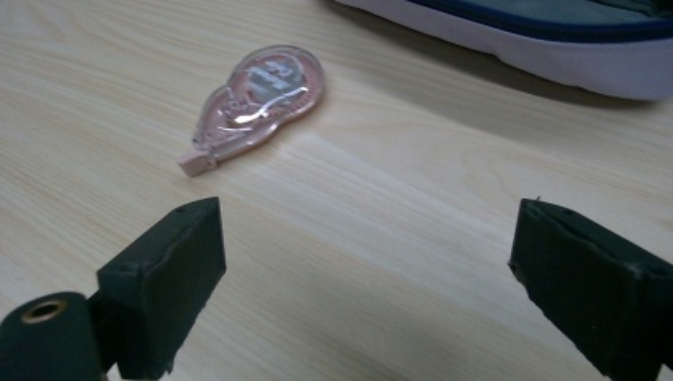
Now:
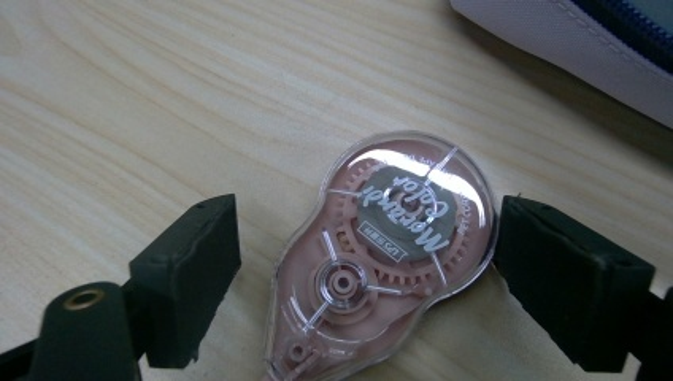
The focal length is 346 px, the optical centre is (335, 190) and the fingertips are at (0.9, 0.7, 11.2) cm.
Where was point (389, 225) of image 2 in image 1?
[260, 80]
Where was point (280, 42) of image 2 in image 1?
[217, 21]
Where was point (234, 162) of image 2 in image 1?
[186, 77]
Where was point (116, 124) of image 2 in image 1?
[120, 67]
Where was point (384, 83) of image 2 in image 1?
[278, 35]
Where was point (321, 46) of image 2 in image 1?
[242, 21]
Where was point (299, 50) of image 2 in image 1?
[229, 24]
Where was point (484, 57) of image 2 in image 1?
[340, 19]
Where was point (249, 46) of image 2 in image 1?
[199, 25]
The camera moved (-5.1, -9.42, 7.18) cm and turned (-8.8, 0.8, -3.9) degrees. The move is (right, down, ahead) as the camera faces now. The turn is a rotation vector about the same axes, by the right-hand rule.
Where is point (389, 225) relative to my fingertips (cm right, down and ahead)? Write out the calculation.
Same point in image 1: (260, 80)
Lens distortion: small
With the camera's turn undone = (260, 80) rotated by (8.8, -0.8, 3.9) degrees = (260, 12)
Shift in y = 12 - 225 = -213 px
Pixels from centre = 12 - 190 = -178 px
Depth = (focal length * move down - pixels from centre * move ahead) / shift = (346 * (-9.42) - (-178) * 7.18) / (-213) = (-3259.32 - (-1278.04)) / (-213) = -1981.28 / (-213) = 9.3 cm
Right of the camera = (x - centre x) * depth / focal length = (389 - 335) * 9.3 / 346 = 1.5 cm
Down from the camera = (y - centre y) * depth / focal length = (225 - 190) * 9.3 / 346 = 0.9 cm
Offset = (right, down, depth) - fingertips = (1.5, 0.9, 9.3) - (0.9, 0.7, 11.2) = (0.6, 0.2, -1.9) cm
Would the fingertips close on that exact spot? yes
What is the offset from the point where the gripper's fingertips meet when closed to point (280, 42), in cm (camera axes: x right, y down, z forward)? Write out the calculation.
Same point in image 1: (217, 21)
Lens distortion: small
With the camera's turn undone = (217, 21) rotated by (8.8, -0.8, 3.9) degrees = (215, -61)
Shift in y = -61 - 42 = -103 px
Pixels from centre = -61 - 190 = -251 px
Depth = (focal length * move down - pixels from centre * move ahead) / shift = (346 * (-9.42) - (-251) * 7.18) / (-103) = (-3259.32 - (-1802.18)) / (-103) = -1457.14 / (-103) = 14.1 cm
Right of the camera = (x - centre x) * depth / focal length = (280 - 335) * 14.1 / 346 = -2.2 cm
Down from the camera = (y - centre y) * depth / focal length = (42 - 190) * 14.1 / 346 = -6.0 cm
Offset = (right, down, depth) - fingertips = (-2.2, -6.0, 14.1) - (0.9, 0.7, 11.2) = (-3.1, -6.7, 2.9) cm
Would the fingertips close on that exact spot? no
